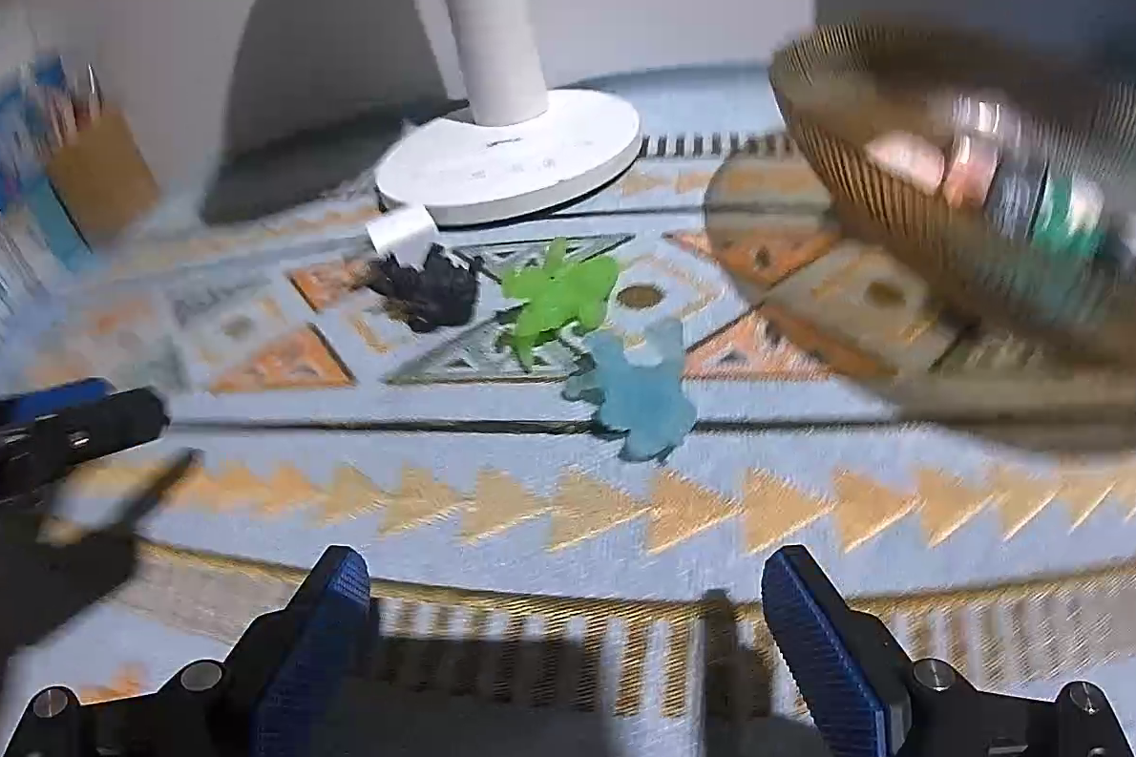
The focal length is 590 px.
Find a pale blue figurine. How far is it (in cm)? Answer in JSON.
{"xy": [641, 402], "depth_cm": 16.9}
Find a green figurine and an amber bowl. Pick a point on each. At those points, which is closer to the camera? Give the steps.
Green figurine: at (562, 290), depth ≈ 21.1 cm
Amber bowl: at (849, 83), depth ≈ 24.7 cm
Comparison: 21.1 < 24.7
Closer: green figurine
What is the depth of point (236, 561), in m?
0.169
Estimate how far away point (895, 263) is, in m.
0.212
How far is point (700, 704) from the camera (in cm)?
12.1
